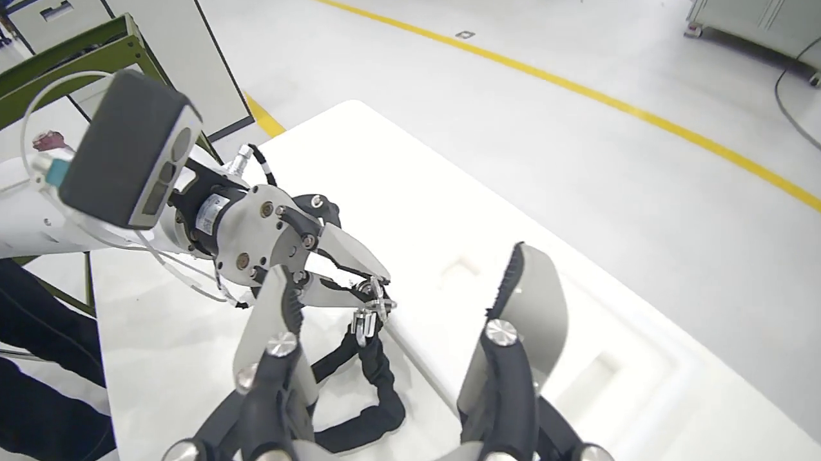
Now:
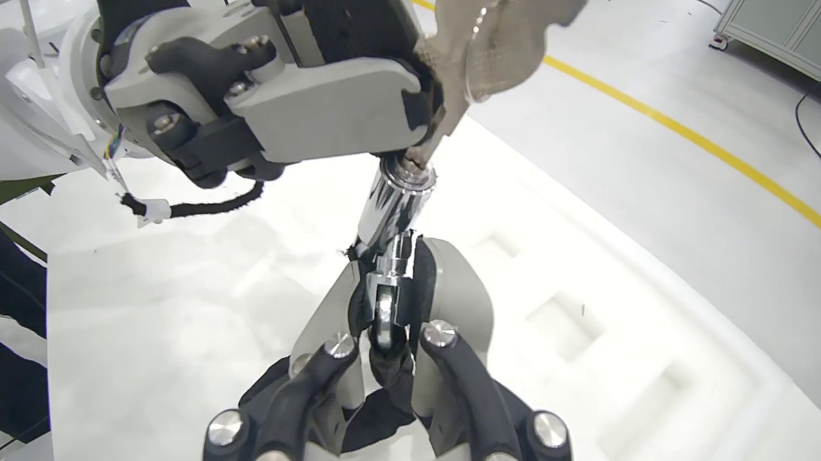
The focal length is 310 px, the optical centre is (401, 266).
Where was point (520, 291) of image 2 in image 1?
[481, 303]
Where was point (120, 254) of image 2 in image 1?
[159, 298]
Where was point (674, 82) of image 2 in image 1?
[651, 76]
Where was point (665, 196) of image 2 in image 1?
[648, 189]
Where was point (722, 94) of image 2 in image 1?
[700, 82]
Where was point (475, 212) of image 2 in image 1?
[445, 240]
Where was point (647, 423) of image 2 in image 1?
[580, 399]
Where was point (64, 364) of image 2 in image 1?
[123, 392]
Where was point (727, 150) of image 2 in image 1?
[708, 137]
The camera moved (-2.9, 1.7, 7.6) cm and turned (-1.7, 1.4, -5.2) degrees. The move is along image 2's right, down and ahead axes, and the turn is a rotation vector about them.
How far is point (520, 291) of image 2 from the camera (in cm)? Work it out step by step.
Match in image 1: (481, 303)
Lens distortion: small
With the camera's turn undone = (481, 303) rotated by (1.7, -1.4, 5.2) degrees = (469, 300)
Shift in x = 469 - 520 = -51 px
Pixels from centre = 469 - 401 = 68 px
Depth = (focal length * move right - pixels from centre * move ahead) / shift = (310 * (-2.9) - 68 * 7.6) / (-51) = (-899 - 516.8) / (-51) = -1415.8 / (-51) = 27.8 cm
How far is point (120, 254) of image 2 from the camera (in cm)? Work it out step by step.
Match in image 1: (159, 298)
Lens distortion: too large to triangulate
Estimated depth ≈ 36.6 cm
